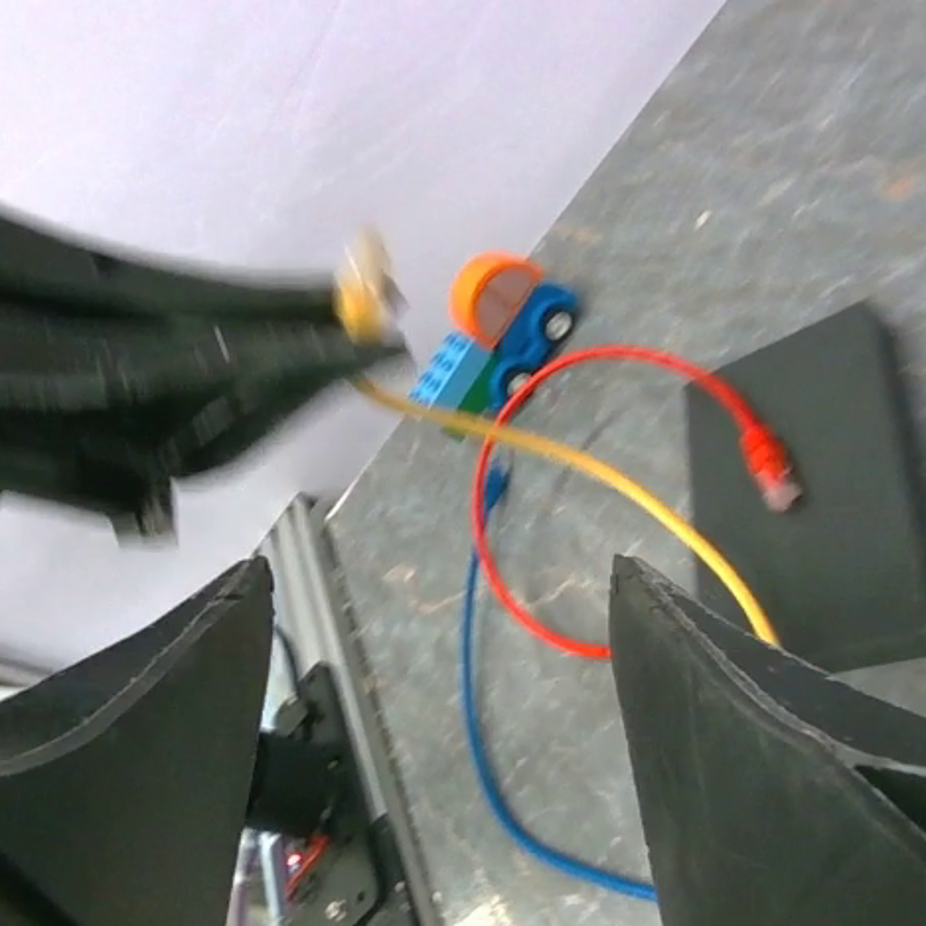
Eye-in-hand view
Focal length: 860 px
the red-booted plug at pixel (763, 453) horizontal side vs hand:
Right
the red-booted plug at pixel (763, 453) depth along approach from fingertips:
165 millimetres
